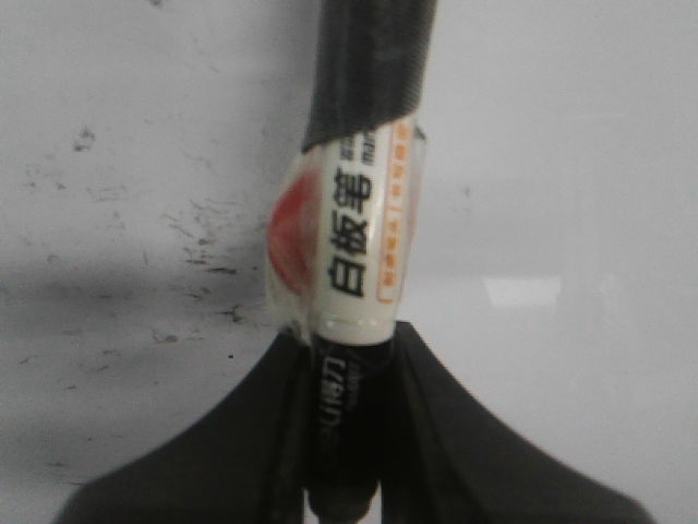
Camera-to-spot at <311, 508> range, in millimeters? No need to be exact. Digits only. 110
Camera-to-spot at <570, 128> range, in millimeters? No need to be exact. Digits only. 140
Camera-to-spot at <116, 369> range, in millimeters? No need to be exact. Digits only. 180
